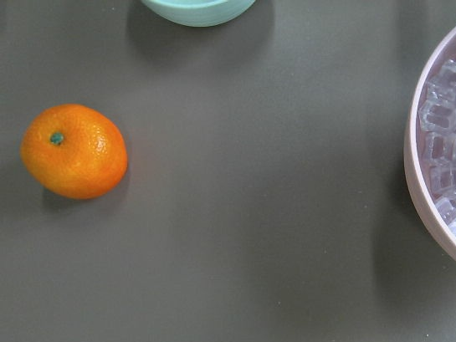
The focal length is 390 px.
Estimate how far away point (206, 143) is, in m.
0.332
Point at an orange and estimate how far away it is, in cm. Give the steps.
Location: (73, 150)
Edge pixels: (55, 192), (95, 111)
Size in pixels = √((95 - 55)² + (192 - 111)²) = 90 px
Physical size ≈ 6.8 cm
Depth = focal length × physical size / size in pixels = 390 × 6.8 / 90 = 29.5 cm
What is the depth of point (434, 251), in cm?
30.6
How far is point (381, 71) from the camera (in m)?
0.337
